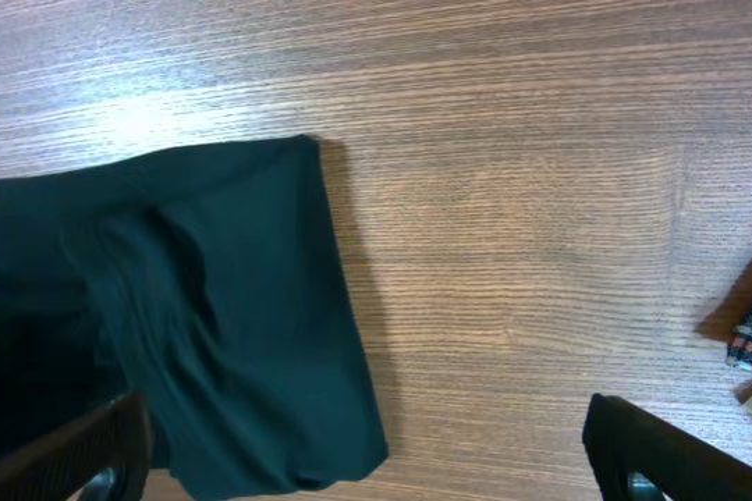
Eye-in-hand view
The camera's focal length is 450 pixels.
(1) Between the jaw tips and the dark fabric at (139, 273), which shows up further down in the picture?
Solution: the jaw tips
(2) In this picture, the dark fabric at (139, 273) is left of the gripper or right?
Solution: left
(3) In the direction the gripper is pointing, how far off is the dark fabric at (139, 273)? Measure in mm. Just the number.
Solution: 160
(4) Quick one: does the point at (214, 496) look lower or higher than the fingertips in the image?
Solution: lower
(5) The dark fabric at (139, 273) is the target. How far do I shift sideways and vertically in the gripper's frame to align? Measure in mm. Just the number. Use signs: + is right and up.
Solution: (-140, -51)
